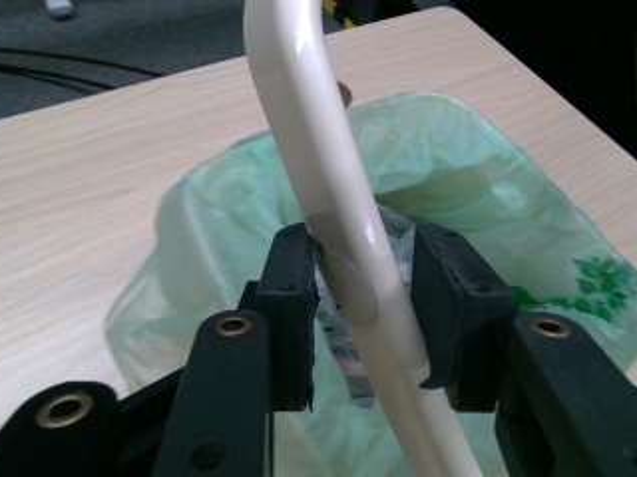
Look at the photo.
From where this photo was taken, how far away is the point at 72,311? No need to be exact. Answer: 288 millimeters or so.
From where this photo was taken, how far away is the point at 174,44? No need to be exact. Answer: 1413 millimeters or so.
From where this photo was taken, how far away is the point at 624,307? No need to be exact. Answer: 173 millimeters or so.
